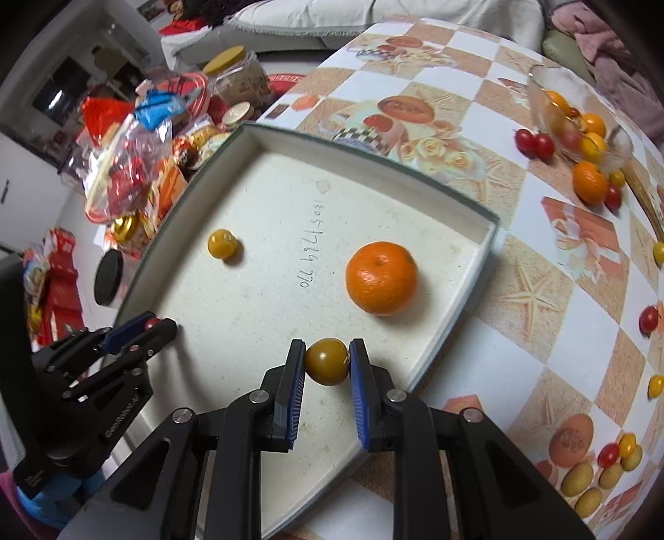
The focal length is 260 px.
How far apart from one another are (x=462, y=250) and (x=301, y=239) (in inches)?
4.15

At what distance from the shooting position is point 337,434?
135 mm

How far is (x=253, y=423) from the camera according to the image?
63mm

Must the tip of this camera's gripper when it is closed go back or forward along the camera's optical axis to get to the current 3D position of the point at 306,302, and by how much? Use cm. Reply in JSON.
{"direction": "forward", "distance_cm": 3.0}

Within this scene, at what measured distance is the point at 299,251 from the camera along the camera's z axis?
6.65 inches

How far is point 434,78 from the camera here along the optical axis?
0.601 ft

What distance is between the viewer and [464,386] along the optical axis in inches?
4.91

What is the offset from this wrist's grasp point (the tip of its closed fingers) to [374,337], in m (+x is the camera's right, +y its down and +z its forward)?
(0.027, -0.006, 0.014)

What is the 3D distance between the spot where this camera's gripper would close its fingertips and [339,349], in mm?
20

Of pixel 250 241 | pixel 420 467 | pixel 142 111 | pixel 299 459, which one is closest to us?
pixel 420 467

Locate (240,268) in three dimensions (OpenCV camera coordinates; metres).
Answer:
(-0.062, -0.011, 0.179)

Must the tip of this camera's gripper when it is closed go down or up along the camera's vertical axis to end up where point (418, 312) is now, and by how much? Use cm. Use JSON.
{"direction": "up", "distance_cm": 2.0}

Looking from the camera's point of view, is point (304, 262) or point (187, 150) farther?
point (187, 150)

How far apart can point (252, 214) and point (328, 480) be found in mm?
187

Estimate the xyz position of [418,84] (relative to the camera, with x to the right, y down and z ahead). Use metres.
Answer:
(0.093, -0.200, 0.186)

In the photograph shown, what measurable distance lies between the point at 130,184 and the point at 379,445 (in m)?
0.59

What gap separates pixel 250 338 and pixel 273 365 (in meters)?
0.03

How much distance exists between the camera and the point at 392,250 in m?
0.12

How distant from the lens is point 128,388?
0.10 meters

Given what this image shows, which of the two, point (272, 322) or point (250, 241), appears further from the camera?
point (250, 241)

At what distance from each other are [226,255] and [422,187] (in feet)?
0.46

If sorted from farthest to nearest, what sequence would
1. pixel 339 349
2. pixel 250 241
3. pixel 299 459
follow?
pixel 250 241 > pixel 299 459 > pixel 339 349

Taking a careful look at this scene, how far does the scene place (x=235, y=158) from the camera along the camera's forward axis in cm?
19.7

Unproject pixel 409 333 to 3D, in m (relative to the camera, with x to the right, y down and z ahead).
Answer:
(0.048, 0.029, 0.139)

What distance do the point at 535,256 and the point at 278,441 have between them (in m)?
0.18

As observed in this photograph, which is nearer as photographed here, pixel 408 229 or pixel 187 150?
pixel 408 229

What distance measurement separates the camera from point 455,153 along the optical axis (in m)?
0.16
